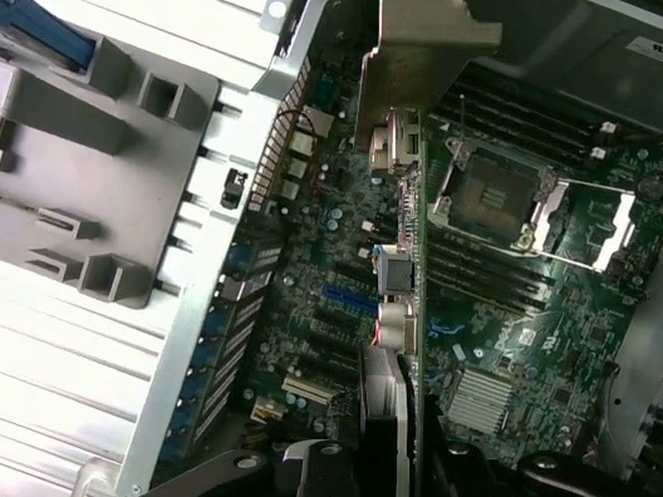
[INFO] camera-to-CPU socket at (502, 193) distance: 39.1 cm.
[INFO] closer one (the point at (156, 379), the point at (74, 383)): The point at (156, 379).
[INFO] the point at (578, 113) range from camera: 38.5 cm.
